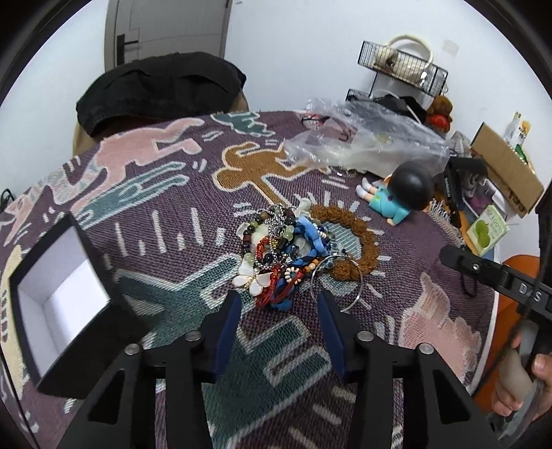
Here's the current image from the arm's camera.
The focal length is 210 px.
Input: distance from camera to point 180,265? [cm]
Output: 17.6 centimeters
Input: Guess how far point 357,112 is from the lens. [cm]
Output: 33.2 centimeters
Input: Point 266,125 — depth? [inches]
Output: 15.1 inches
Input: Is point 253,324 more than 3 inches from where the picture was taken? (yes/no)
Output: yes
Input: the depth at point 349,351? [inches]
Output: 2.8 inches
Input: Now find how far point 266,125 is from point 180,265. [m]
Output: 0.332 meters
